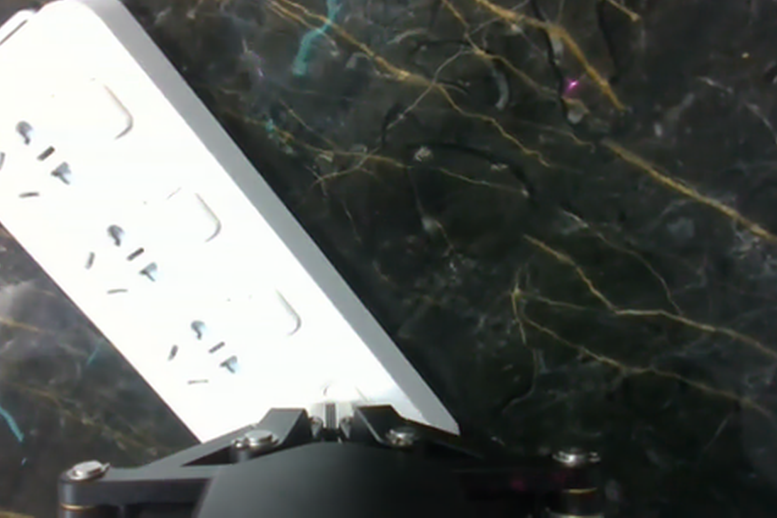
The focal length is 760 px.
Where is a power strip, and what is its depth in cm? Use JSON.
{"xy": [75, 131], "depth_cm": 23.6}
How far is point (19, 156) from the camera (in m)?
0.241
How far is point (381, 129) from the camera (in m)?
0.256
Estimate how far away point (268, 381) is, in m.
0.265
